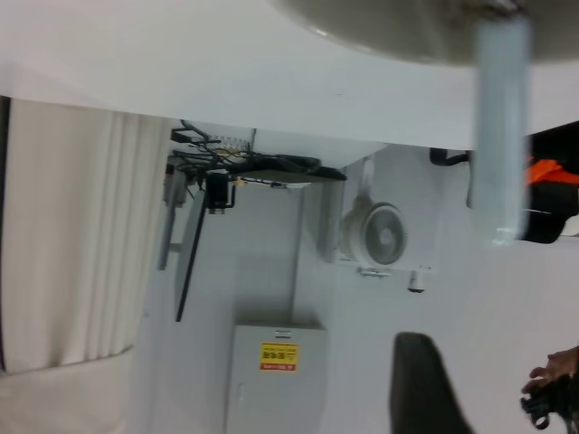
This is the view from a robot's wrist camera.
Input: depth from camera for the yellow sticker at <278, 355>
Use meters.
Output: Around 2.334 m.
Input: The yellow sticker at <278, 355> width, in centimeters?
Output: About 16.1 cm.
